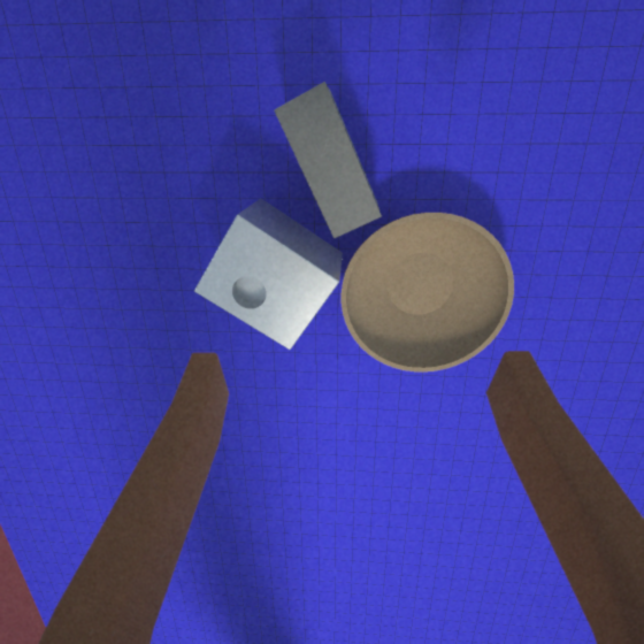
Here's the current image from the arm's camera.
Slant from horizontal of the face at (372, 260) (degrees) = 39
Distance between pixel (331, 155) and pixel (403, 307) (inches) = 4.6
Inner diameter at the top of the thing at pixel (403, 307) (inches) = 3.8
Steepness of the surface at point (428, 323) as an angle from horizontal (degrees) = 29
